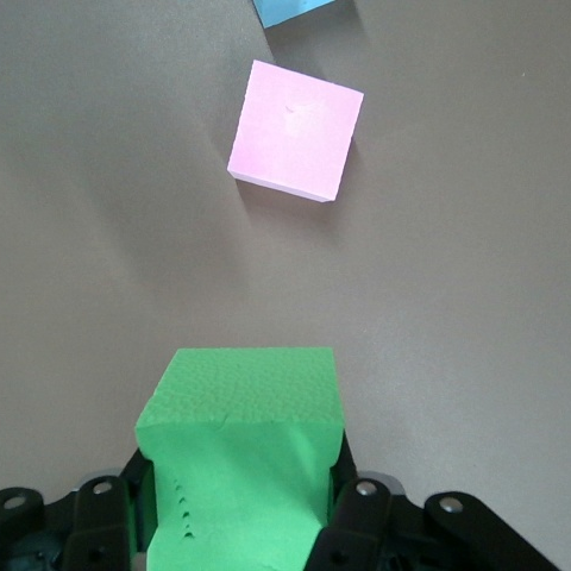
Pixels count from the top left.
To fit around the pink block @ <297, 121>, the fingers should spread 6.0 centimetres.
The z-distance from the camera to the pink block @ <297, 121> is 25.0 centimetres.
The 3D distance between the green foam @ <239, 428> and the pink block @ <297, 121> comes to 18.3 centimetres.
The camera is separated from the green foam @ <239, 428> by 12.1 centimetres.
